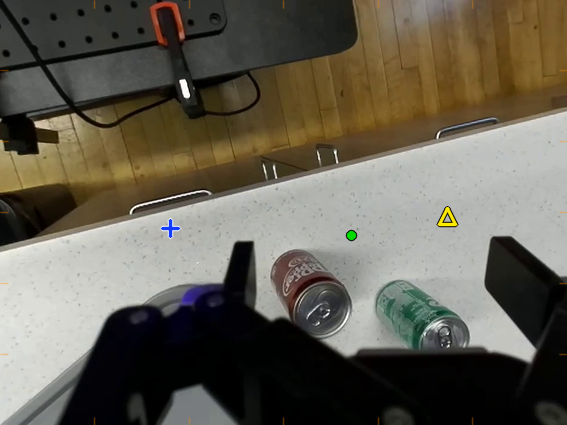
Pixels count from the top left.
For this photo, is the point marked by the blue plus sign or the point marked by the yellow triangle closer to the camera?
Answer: the point marked by the blue plus sign
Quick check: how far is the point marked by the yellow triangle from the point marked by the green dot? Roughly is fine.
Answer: 0.12 m
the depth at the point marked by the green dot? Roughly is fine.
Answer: 0.49 m
